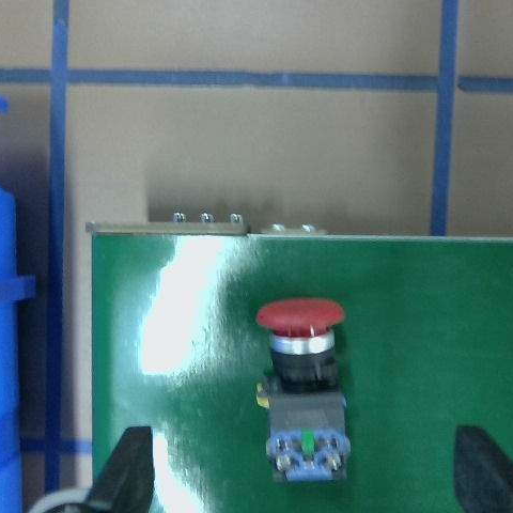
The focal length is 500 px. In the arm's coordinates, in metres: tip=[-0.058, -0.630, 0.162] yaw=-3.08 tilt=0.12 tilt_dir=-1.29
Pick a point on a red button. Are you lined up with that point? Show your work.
Red button: pixel (301, 373)
Going straight down, the gripper lands at: (301, 378)
Gap right in the picture ≈ 0.000 m
Gap up in the picture ≈ 0.003 m
Picture right, in the arm's axes = (cos(yaw), sin(yaw)) = (cos(-3.08), sin(-3.08)) = (-0.998, -0.062)
Picture up, in the arm's axes = (-sin(yaw), cos(yaw)) = (0.062, -0.998)
Move = gap right * picture right + gap up * picture up = 0.000 * (-0.998, -0.062) + 0.003 * (0.062, -0.998) = (0.000, -0.003) m
Goal = tip + move = (-0.058, -0.630) + (0.000, -0.003) = (-0.058, -0.633) m
Length of the move = sqrt(0.000^2 + (-0.003)^2) = 0.003 m
Lined up (within 0.02 m)? 0.003 < 0.02, so yes
